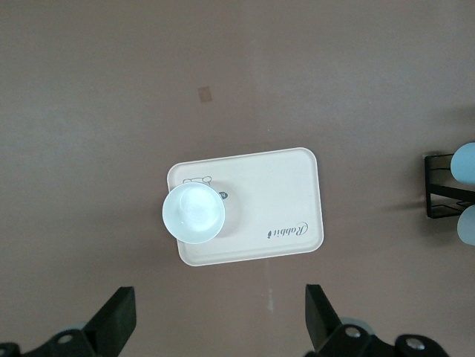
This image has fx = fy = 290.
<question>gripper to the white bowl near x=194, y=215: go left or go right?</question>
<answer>Left.</answer>
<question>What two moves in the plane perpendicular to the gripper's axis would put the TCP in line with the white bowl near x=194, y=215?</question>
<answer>8.3 cm left, then 4.2 cm down.</answer>
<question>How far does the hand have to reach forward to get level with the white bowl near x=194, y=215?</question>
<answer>41.7 cm.</answer>
